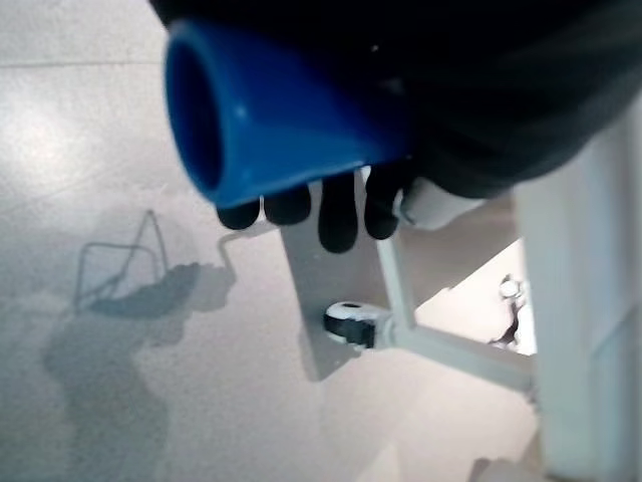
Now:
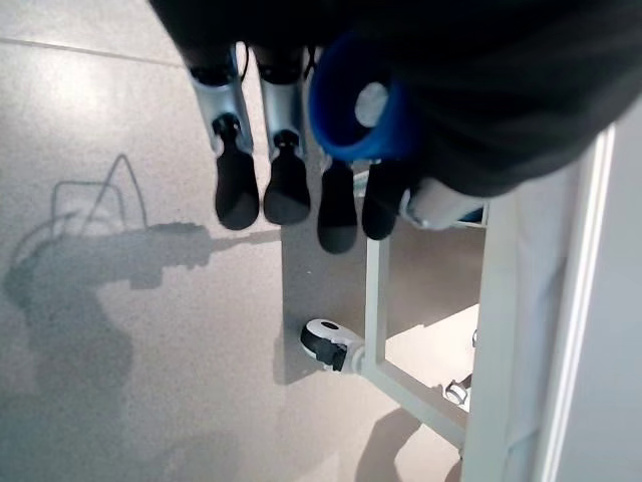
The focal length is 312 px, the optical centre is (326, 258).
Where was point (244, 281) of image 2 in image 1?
[249, 279]
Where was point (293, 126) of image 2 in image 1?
moved
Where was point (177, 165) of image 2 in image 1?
[147, 168]
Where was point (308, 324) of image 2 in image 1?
[328, 310]
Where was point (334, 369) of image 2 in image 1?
[366, 347]
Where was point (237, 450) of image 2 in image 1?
[285, 462]
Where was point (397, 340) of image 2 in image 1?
[425, 309]
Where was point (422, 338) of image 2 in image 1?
[450, 302]
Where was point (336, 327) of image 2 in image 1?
[358, 306]
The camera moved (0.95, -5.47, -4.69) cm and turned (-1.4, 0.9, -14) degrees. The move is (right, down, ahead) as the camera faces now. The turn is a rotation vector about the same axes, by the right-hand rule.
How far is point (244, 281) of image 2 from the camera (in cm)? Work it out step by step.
Match in image 1: (249, 279)
Lens distortion: small
Without the rotation = (249, 279) rotated by (1.4, -0.9, 14) degrees = (242, 252)
Disparity in y = 252 - 281 = -29 px
Pixels from centre = 252 - 258 = -6 px
Depth = (focal length * move down - pixels from centre * move ahead) / disparity = (312 * (-5.47) - (-6) * (-4.69)) / (-29) = (-1706.64 - 28.14) / (-29) = -1734.78 / (-29) = 59.8 cm
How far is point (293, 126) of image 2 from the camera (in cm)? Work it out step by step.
Match in image 1: it moved, so can't triangulate
Estimated depth ≈ 12.1 cm
